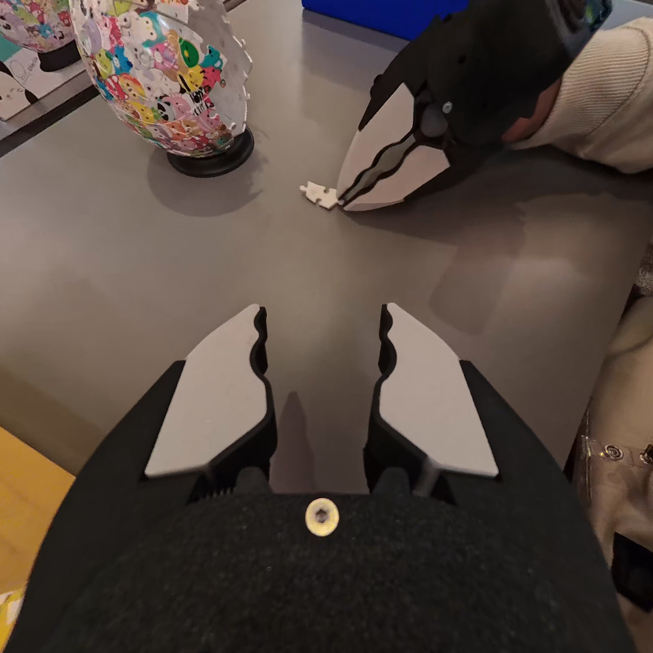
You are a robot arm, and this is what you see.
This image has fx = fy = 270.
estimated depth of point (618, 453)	19.3 centimeters
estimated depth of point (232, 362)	9.0 centimeters
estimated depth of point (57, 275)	23.7 centimeters
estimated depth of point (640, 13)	36.8 centimeters
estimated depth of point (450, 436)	6.7 centimeters
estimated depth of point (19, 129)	30.5 centimeters
